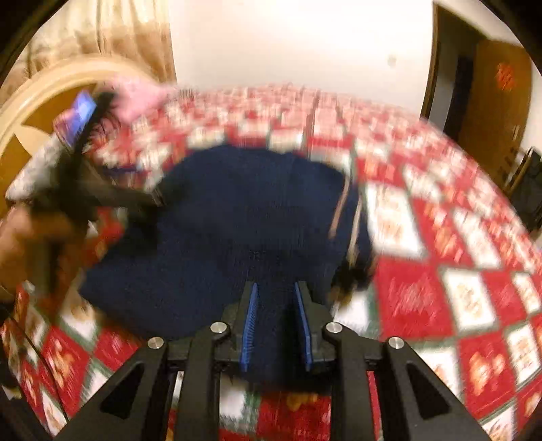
* **line length point (128,333) to point (221,367) (cm):** 14.5
* **farther one between point (296,63) and point (403,267):** point (296,63)
* **line length point (296,63) to point (273,99) (cm):** 106.2
* **shallower of point (275,55) and point (221,367):** point (221,367)
* **point (128,333) range from camera (cm):** 14.5
